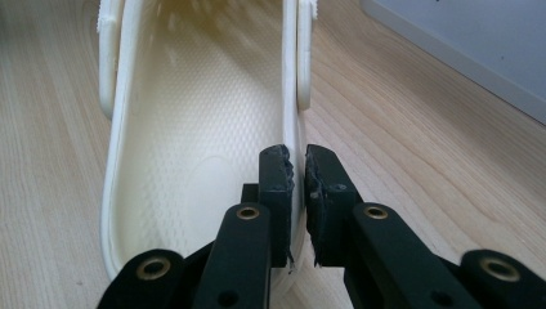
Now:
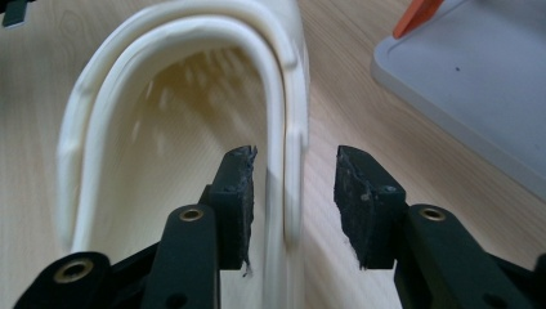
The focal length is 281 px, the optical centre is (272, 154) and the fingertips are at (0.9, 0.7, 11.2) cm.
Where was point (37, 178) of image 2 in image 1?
[51, 100]
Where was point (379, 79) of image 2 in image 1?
[368, 11]
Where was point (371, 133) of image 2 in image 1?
[361, 55]
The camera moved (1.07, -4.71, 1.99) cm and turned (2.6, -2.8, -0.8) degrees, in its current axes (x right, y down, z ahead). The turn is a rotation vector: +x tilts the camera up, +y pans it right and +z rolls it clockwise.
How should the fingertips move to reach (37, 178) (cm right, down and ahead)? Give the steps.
Match in image 1: (51, 100)
Lens distortion: small
With the camera's turn undone = (51, 100) rotated by (-2.6, 2.8, 0.8) degrees = (75, 112)
Shift in y = 112 - 178 = -66 px
Pixels from centre = 112 - 154 = -42 px
Depth = (focal length × move down - pixels from centre × move ahead) / shift = (281 × (-4.71) - (-42) × 1.99) / (-66) = (-1323.51 - (-83.58)) / (-66) = -1239.93 / (-66) = 18.8 cm
Right of the camera ≈ -15.9 cm
Down from the camera ≈ 1.6 cm
Offset = (right, down, depth) - fingertips = (-15.9, 1.6, 18.8) - (0.9, 0.7, 11.2) = (-16.8, 0.9, 7.6) cm
Between the fingers? no
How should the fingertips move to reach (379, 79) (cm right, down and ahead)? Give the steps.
Match in image 1: (368, 11)
Lens distortion: small
With the camera's turn undone = (368, 11) rotated by (-2.6, 2.8, 0.8) degrees = (383, 26)
Shift in y = 26 - 79 = -53 px
Pixels from centre = 26 - 154 = -128 px
Depth = (focal length × move down - pixels from centre × move ahead) / shift = (281 × (-4.71) - (-128) × 1.99) / (-53) = (-1323.51 - (-254.72)) / (-53) = -1068.79 / (-53) = 20.2 cm
Right of the camera = (x - centre x) × depth / focal length = (379 - 272) × 20.2 / 281 = 7.7 cm
Down from the camera = (y - centre y) × depth / focal length = (79 - 154) × 20.2 / 281 = -5.4 cm
Offset = (right, down, depth) - fingertips = (7.7, -5.4, 20.2) - (0.9, 0.7, 11.2) = (6.8, -6.1, 9.0) cm
Between the fingers? no
